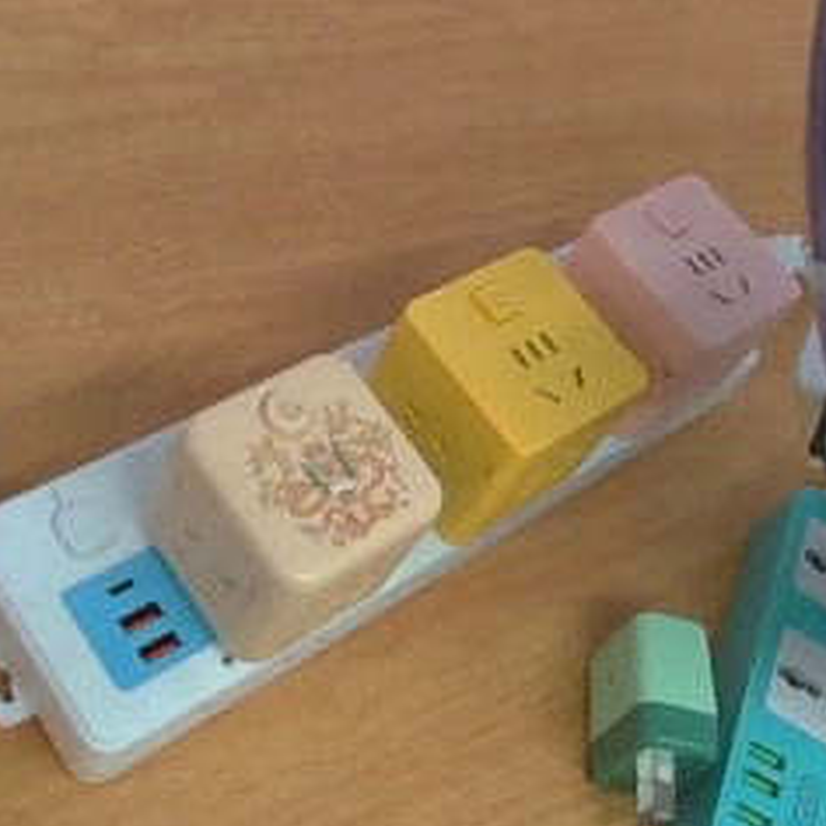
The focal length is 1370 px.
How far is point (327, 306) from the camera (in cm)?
50.8
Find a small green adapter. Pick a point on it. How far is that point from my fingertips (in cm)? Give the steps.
Where the fingertips would meet: pixel (411, 797), depth ≈ 9.5 cm
Small green adapter: pixel (652, 708), depth ≈ 40.7 cm
Ahead = object depth - fingertip depth = 40.7 - 9.5 = 31.2 cm
Right of the fingertips ≈ 7.4 cm
Down from the fingertips ≈ 8.4 cm
Straight-line distance = √(ahead² + right² + down²) = √(31.2² + 7.4² + 8.4²) = 33.1 cm
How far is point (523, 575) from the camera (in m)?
0.468
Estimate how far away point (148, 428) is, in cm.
45.2
